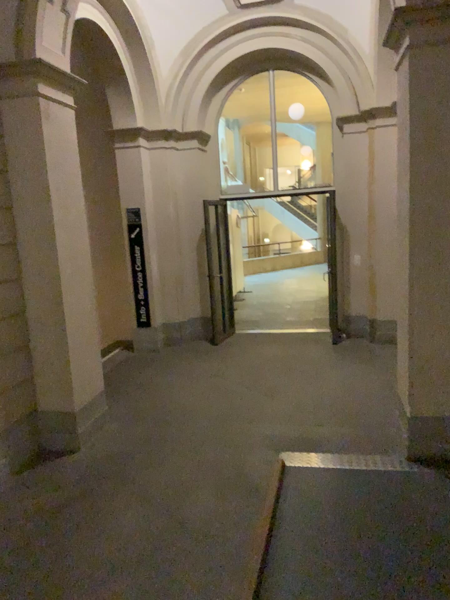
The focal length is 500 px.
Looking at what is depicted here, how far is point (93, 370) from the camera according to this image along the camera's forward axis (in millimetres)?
4645

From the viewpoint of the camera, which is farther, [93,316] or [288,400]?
[288,400]

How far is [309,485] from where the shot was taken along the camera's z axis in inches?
132

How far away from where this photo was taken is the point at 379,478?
343 cm

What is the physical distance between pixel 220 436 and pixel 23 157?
111 inches

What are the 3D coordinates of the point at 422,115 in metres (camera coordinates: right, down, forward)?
(1.31, -1.23, 3.35)

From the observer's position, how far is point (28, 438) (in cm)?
402

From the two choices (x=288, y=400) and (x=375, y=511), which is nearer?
(x=375, y=511)

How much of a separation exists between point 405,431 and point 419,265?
129cm

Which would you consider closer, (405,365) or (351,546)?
(351,546)

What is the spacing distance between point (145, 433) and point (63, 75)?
3.08m

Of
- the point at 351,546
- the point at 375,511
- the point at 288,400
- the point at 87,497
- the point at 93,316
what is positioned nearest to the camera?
the point at 351,546

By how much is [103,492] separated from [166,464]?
0.54 meters

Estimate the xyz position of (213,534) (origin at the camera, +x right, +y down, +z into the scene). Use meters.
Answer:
(-0.08, 1.42, 3.00)

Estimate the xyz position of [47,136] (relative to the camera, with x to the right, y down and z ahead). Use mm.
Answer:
(-1415, -1282, 3955)

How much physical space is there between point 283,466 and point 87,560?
1329 mm

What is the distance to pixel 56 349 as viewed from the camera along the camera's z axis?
13.6ft

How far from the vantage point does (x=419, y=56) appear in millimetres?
3307

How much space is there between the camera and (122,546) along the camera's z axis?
2.94 meters

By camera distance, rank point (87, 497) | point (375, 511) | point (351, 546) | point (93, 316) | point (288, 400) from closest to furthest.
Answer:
point (351, 546) < point (375, 511) < point (87, 497) < point (93, 316) < point (288, 400)

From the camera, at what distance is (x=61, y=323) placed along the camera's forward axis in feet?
13.5

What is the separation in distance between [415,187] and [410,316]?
0.90 m

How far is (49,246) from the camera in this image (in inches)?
159
